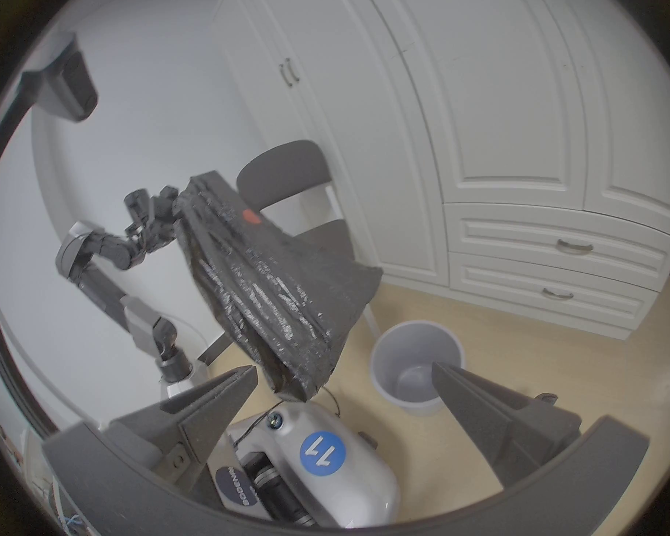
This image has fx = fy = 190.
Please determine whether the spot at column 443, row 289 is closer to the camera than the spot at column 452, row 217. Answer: No.
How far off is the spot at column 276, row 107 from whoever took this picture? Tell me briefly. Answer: Close to 66.2 cm.
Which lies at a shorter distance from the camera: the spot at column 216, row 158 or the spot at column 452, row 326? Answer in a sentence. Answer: The closer one is the spot at column 452, row 326.
